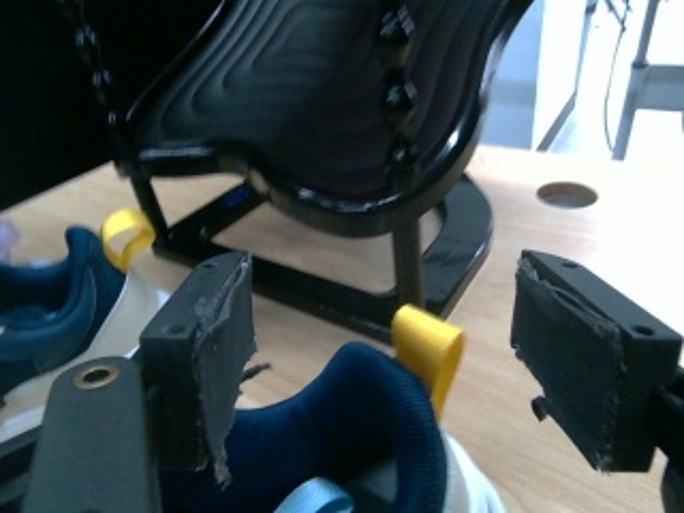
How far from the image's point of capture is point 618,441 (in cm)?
7.2

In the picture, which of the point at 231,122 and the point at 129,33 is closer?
the point at 231,122

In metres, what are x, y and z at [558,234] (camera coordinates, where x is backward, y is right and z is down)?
(-0.363, 0.170, -0.018)

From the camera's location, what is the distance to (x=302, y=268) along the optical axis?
370 mm

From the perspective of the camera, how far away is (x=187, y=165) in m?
0.311

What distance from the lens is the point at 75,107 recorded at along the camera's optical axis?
117.2cm

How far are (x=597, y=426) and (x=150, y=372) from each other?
0.232ft

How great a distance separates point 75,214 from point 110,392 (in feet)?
1.699

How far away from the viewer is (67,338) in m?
0.230

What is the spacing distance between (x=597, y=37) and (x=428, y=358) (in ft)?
9.051

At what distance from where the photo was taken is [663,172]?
0.417 meters

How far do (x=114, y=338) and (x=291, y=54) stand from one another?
0.233 metres

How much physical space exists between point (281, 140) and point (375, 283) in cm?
12.3

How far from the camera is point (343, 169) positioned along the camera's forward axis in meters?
0.251

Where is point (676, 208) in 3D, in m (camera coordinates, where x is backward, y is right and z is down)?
(-0.370, 0.269, -0.039)

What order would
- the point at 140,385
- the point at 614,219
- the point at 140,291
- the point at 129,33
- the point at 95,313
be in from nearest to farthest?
the point at 140,385 < the point at 95,313 < the point at 140,291 < the point at 614,219 < the point at 129,33

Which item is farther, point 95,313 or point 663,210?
point 663,210

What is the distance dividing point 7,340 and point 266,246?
211mm

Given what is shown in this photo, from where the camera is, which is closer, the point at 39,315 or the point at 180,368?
the point at 180,368

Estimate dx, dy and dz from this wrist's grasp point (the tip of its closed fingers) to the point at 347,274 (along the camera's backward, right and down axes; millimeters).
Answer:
(-243, -5, 7)

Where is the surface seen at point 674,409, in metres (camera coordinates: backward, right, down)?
(-0.065, 0.047, 0.022)

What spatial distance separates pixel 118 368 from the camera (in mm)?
67

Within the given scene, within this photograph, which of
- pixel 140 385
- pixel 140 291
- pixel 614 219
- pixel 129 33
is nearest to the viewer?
pixel 140 385

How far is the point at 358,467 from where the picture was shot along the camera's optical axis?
0.176m

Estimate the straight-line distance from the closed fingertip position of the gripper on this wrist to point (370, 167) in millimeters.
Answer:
145

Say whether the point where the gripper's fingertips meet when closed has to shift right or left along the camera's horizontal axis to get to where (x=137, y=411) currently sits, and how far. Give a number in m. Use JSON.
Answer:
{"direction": "left", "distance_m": 0.035}

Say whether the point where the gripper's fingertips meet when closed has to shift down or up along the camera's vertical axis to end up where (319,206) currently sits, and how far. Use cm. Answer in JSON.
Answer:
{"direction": "up", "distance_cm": 3.2}
